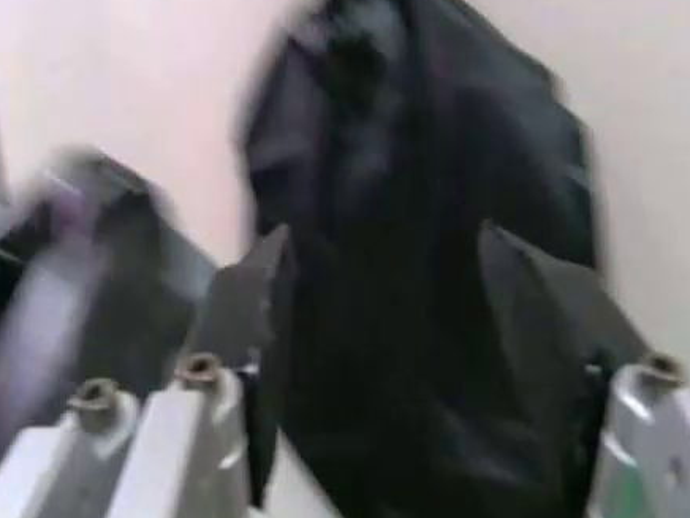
Measured from the camera, the spot at column 542, row 87 is 328 mm away.
The estimated distance from the spot at column 369, row 387 to the spot at column 8, row 111 is 564 mm.
Between the spot at column 8, row 111 and the spot at column 473, row 154, the object deeper in the scene is the spot at column 8, row 111.
From where the picture was taken, the spot at column 369, row 387 is about 428 mm away.
The spot at column 472, row 252 appears at a camera distance of 359 mm.
